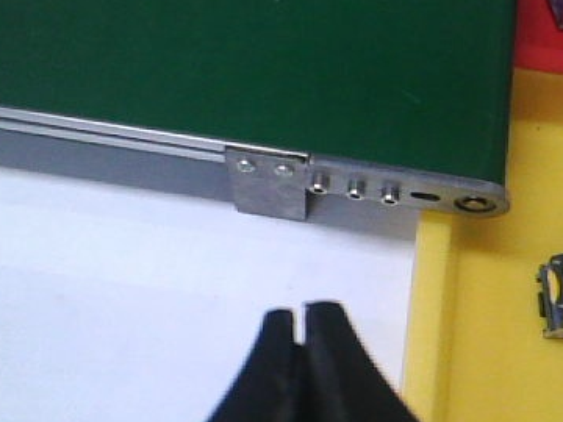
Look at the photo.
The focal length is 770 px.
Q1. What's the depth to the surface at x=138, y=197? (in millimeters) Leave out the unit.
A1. 372

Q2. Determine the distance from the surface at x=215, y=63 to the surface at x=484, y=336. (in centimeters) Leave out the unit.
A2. 16.8

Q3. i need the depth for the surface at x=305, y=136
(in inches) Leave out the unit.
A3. 12.0

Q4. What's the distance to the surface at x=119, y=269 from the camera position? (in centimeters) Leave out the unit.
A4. 35.9

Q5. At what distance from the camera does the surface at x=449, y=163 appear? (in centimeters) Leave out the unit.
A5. 29.9

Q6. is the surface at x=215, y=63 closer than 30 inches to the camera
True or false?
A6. True.

